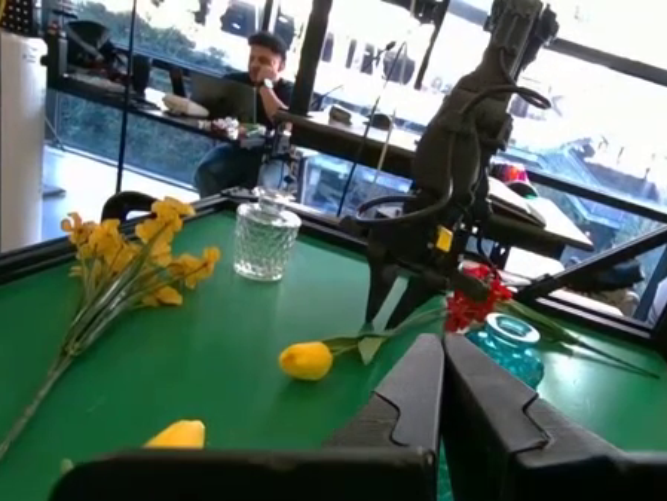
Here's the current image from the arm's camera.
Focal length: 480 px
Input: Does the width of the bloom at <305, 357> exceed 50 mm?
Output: no
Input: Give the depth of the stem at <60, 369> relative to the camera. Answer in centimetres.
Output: around 32.6 cm
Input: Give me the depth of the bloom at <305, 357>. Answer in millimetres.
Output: around 390 mm
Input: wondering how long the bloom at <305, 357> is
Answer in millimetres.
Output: around 42 mm
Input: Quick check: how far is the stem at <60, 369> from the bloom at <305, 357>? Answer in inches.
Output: around 6.7 in
